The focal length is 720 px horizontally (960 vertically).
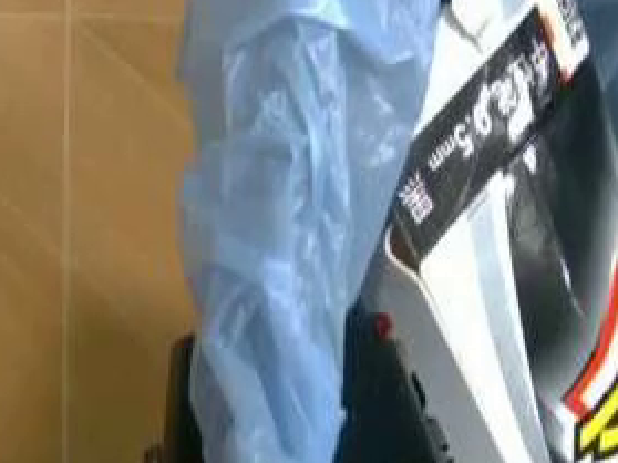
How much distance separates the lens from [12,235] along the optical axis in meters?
0.513

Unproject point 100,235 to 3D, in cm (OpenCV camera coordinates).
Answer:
(-16.0, 0.3, 53.2)

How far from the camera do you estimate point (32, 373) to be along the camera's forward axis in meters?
0.468

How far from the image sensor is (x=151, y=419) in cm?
47.5

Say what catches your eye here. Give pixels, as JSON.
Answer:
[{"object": "black-and-white wrapper", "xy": [552, 289]}]

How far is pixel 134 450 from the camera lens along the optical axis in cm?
46.1

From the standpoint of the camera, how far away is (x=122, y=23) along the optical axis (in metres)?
0.638

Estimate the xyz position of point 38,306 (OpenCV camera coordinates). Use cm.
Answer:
(-19.5, 4.0, 49.3)

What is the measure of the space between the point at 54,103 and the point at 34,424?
218 millimetres

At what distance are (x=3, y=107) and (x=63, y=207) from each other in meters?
0.091

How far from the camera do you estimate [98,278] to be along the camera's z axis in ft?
1.690

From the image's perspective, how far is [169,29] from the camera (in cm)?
64.8

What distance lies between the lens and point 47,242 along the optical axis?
1.698 feet
